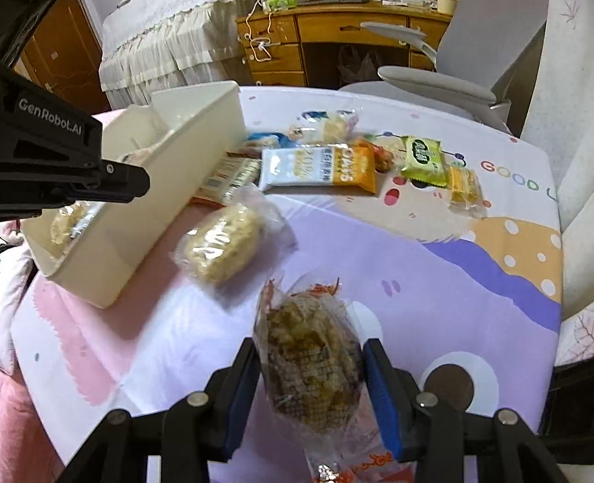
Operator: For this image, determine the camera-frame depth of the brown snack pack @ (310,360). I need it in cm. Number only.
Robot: 9.7
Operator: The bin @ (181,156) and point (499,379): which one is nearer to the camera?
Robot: point (499,379)
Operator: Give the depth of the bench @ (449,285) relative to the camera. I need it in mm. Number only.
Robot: 204
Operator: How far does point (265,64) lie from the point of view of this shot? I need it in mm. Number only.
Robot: 1246
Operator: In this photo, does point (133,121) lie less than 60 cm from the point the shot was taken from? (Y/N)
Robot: Y
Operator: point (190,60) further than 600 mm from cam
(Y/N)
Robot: Y
